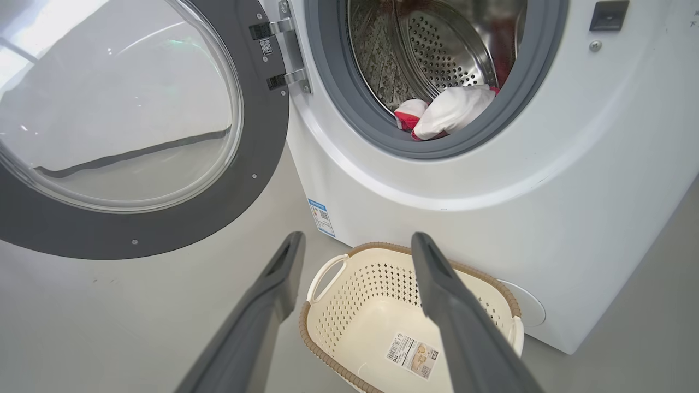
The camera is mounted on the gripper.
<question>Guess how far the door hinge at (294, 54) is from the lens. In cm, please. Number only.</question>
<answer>43.6</answer>
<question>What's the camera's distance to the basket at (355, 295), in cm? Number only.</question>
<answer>50.3</answer>
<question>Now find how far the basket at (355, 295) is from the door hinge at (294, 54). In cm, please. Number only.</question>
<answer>44.1</answer>
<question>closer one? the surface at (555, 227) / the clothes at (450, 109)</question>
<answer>surface at (555, 227)</answer>
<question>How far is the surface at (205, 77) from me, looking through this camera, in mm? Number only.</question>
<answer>365</answer>
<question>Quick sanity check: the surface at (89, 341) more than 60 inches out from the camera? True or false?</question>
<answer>false</answer>
